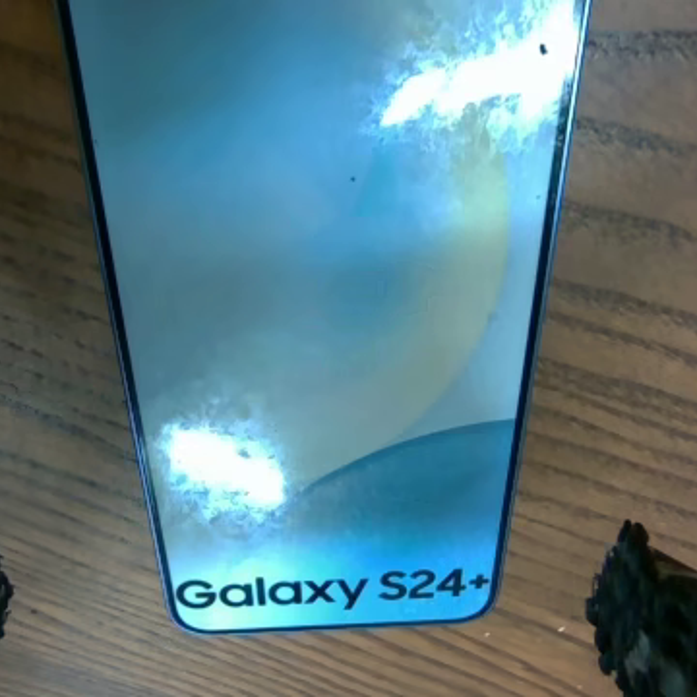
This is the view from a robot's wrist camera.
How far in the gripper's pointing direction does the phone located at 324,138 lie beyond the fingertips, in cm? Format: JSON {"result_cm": 3.1}
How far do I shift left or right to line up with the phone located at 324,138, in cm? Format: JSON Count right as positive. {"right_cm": 0.3}
